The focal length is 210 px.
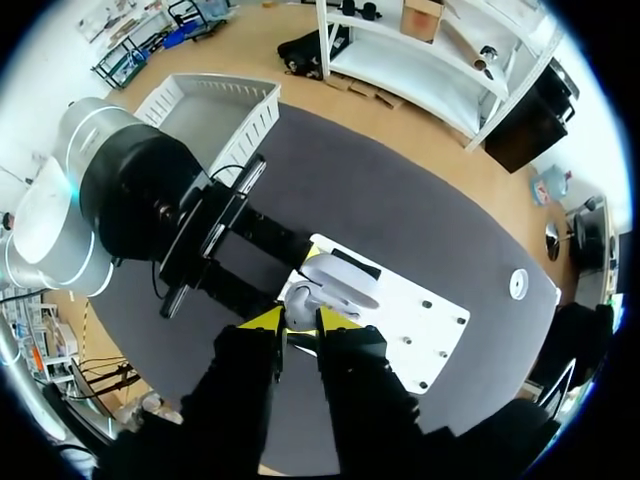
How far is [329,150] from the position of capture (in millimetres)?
323

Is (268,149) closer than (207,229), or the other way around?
(207,229)

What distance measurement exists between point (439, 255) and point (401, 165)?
157 mm

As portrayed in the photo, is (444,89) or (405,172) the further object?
(444,89)

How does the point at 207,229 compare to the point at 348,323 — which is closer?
the point at 348,323

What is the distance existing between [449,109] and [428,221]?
1281mm

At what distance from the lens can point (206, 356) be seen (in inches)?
10.95

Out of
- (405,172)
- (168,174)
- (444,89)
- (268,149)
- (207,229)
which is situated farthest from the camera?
(444,89)

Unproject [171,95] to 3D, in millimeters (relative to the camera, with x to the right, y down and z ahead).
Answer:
(-333, -338, 354)

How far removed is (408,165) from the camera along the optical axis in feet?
1.016

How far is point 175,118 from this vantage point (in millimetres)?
377

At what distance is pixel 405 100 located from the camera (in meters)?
1.163

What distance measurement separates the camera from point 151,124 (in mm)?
354

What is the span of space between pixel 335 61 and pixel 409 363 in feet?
5.356

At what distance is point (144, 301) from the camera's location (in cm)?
30.0

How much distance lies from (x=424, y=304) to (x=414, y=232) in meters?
0.109

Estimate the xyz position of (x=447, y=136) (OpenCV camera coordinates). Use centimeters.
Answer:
(96.4, -66.8, 111.1)

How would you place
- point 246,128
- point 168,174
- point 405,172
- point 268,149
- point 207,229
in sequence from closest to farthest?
point 168,174 < point 207,229 < point 246,128 < point 405,172 < point 268,149

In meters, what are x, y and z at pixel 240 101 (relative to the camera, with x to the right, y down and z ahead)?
(-0.135, -0.265, 0.350)

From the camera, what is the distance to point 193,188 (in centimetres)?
11.0

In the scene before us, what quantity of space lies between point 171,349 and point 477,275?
21.75 inches

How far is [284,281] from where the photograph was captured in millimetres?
292

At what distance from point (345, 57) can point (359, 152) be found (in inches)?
54.45
